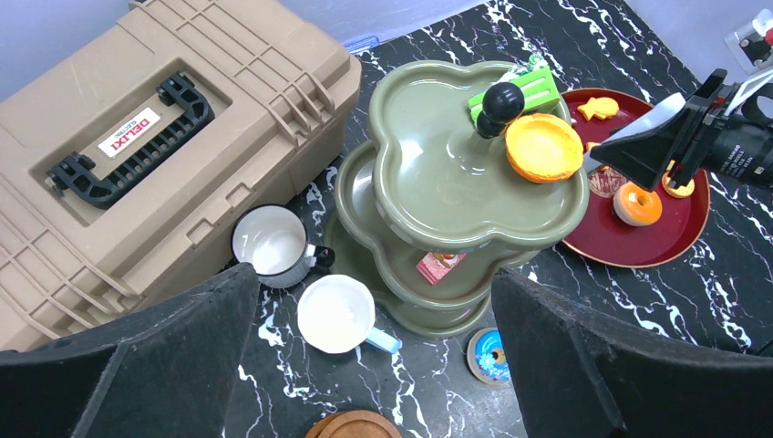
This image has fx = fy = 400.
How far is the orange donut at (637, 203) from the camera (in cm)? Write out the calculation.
True size ≈ 7.2 cm
Edges: (615, 196), (660, 216)
Apparent size = √((660 − 615)² + (216 − 196)²) = 49 px
Depth = focal length × true size ÷ apparent size = 400 × 7.2 ÷ 49 = 58.8 cm
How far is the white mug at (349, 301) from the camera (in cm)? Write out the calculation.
True size ≈ 7.7 cm
Edges: (349, 276), (349, 350)
Apparent size = 350 − 276 = 74 px
Depth = focal length × true size ÷ apparent size = 400 × 7.7 ÷ 74 = 41.6 cm
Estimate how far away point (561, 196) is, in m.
0.331
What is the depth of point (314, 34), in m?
0.408
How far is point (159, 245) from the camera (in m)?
0.352
